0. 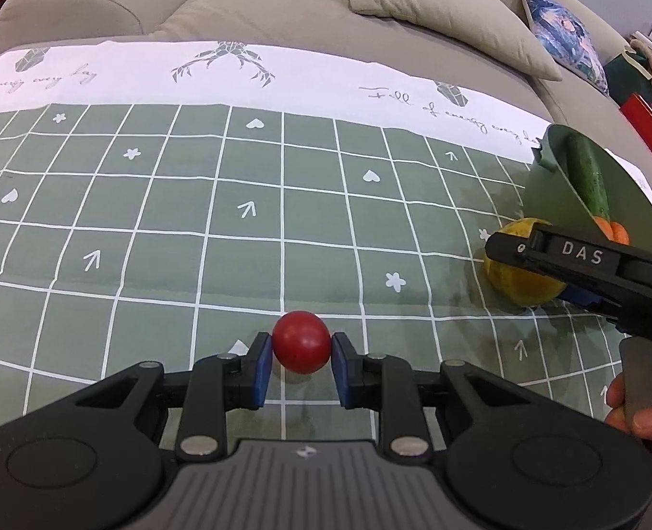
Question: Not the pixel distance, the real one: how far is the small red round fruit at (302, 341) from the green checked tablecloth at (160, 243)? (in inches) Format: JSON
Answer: {"value_in": 4.7}

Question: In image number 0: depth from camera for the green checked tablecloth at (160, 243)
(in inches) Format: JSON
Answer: {"value_in": 8.1}

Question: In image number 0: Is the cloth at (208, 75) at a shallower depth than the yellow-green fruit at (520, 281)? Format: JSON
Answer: {"value": false}

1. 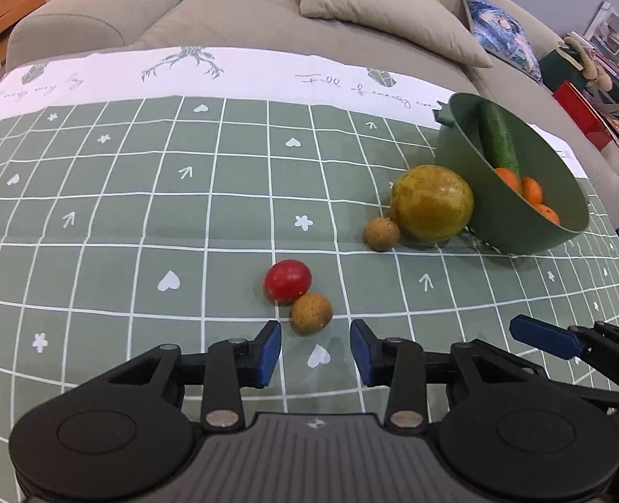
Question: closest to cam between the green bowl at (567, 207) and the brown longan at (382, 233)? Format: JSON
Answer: {"value": "brown longan"}

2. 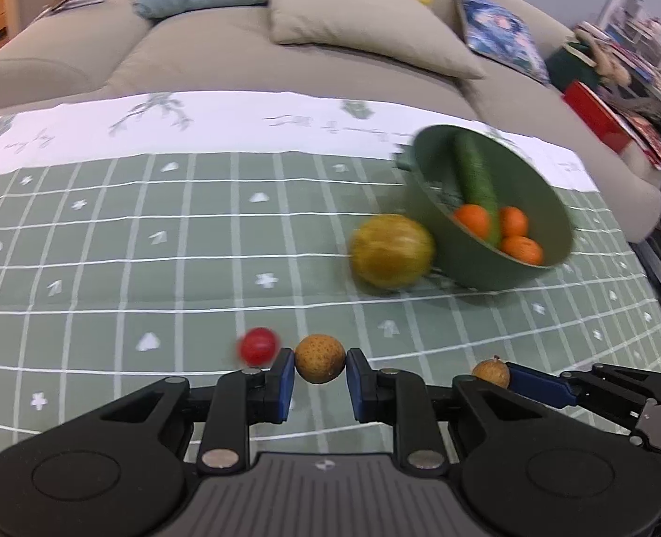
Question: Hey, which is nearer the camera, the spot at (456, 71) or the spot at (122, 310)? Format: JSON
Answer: {"value": "spot at (122, 310)"}

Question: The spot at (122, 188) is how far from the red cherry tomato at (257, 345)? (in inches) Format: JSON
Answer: {"value_in": 9.1}

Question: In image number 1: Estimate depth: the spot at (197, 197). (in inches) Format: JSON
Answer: {"value_in": 9.3}

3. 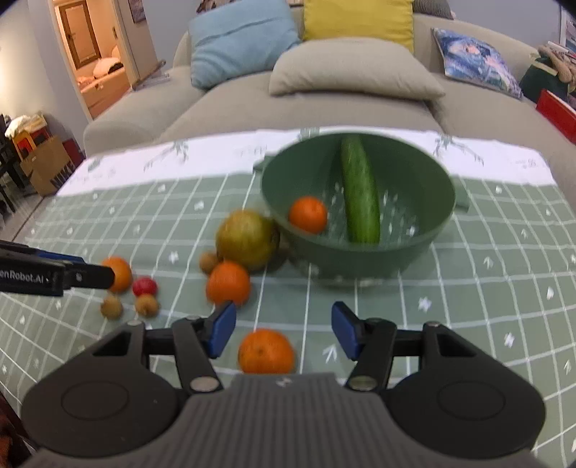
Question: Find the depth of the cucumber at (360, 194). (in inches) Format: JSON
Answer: {"value_in": 10.9}

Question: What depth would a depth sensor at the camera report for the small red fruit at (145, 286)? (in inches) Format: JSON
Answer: {"value_in": 10.9}

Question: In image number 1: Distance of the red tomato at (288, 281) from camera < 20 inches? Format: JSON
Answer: {"value": true}

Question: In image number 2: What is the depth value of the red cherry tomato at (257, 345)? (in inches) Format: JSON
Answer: {"value_in": 9.2}

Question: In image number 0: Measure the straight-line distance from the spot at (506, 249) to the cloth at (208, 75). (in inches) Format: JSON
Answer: {"value_in": 12.9}

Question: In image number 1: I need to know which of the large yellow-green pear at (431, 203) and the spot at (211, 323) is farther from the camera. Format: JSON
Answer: {"value": "large yellow-green pear at (431, 203)"}

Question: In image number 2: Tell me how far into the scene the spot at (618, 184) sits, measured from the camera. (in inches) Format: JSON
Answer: {"value_in": 28.0}

